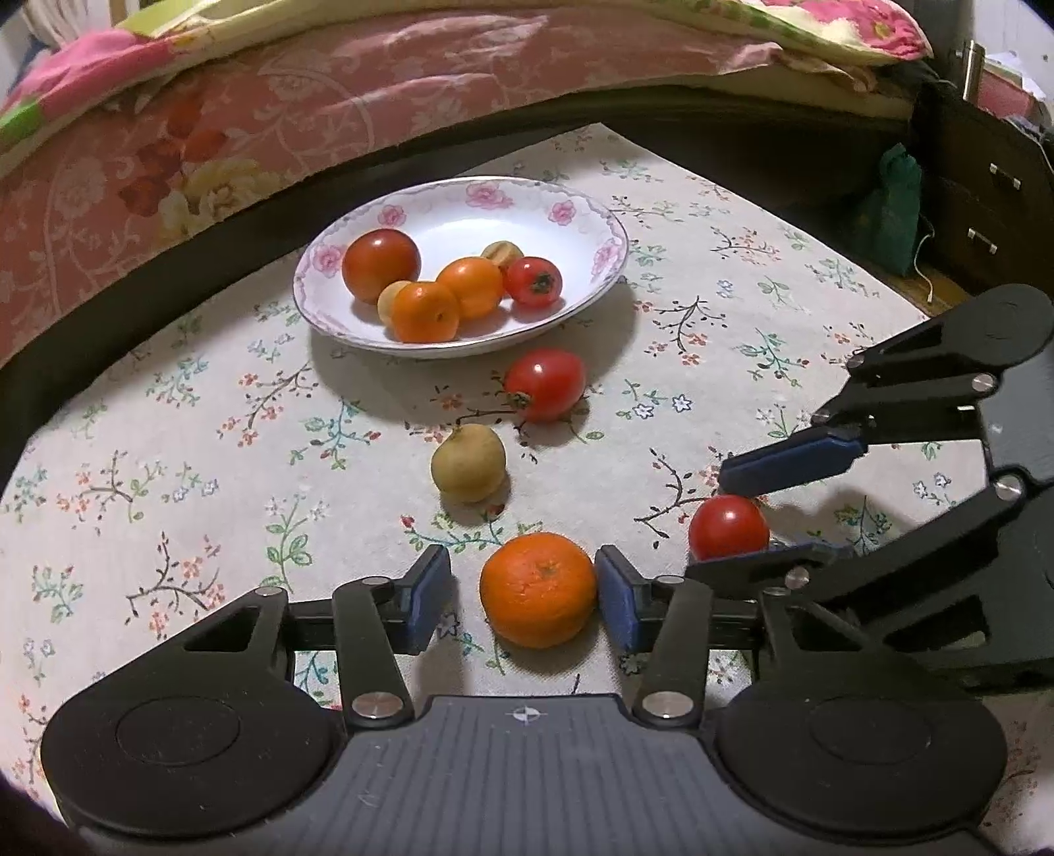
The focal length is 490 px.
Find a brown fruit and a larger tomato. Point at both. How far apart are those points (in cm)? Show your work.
Brown fruit: at (468, 461), depth ≈ 17.5 cm
Larger tomato: at (545, 382), depth ≈ 19.5 cm
Offset across the image ≈ 4.2 cm
Depth offset = 19.5 − 17.5 = 2.0 cm
Distance = √(offset across the image² + depth offset²) = √(4.2² + 2.0²) = 4.7 cm
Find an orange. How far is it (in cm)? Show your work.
Position in the image: (537, 590)
Edge pixels: (481, 605), (596, 578)
Size in the image = √((596 − 481)² + (605 − 578)²) = 118 px
True size ≈ 3.5 cm
Distance from the camera = focal length × true size ÷ size in the image = 490 × 3.5 ÷ 118 = 14.5 cm
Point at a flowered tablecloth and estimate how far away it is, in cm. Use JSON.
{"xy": [198, 422], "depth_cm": 22.0}
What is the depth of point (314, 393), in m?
0.229
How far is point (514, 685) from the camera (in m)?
0.143
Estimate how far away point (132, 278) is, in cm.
23.7
